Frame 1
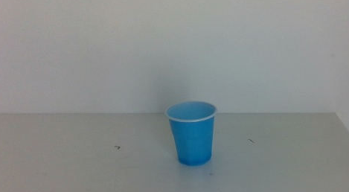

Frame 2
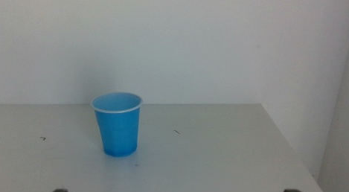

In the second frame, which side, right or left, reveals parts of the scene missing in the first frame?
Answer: Right.
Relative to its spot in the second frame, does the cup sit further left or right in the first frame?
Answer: Right.
